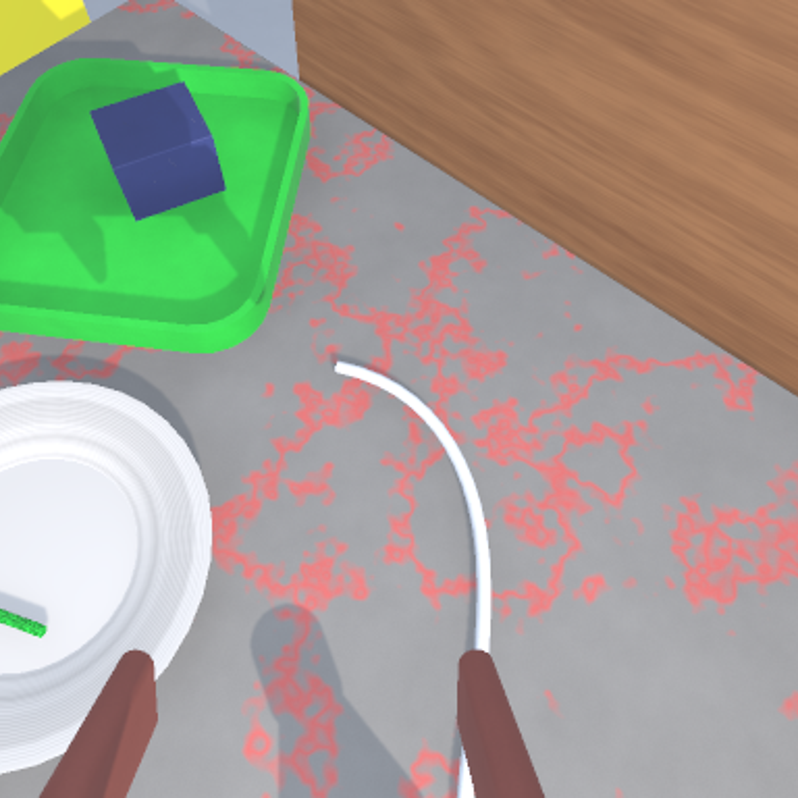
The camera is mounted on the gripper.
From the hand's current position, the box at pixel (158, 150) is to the left.
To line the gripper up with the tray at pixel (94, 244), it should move 153 mm to the left and 117 mm up.
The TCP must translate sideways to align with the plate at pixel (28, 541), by 153 mm to the left.
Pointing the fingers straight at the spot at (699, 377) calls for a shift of 209 mm to the right and 41 mm up.
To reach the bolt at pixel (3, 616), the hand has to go left.
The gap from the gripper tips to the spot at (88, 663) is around 188 mm.
